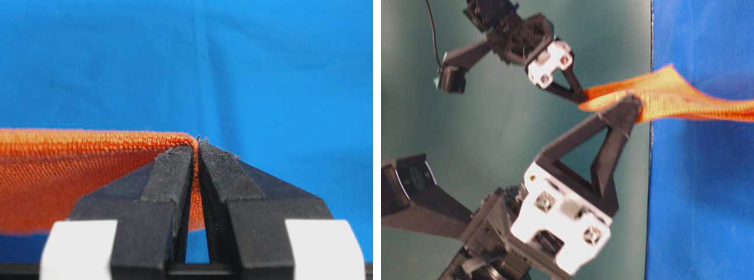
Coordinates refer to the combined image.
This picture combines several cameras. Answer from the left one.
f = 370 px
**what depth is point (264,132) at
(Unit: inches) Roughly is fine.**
~13 inches

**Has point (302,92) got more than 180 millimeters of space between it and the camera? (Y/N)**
Y

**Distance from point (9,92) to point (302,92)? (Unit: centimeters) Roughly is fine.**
~27 centimeters

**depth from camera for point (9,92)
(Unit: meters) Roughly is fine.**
~0.33 meters

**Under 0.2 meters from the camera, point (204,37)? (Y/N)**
N

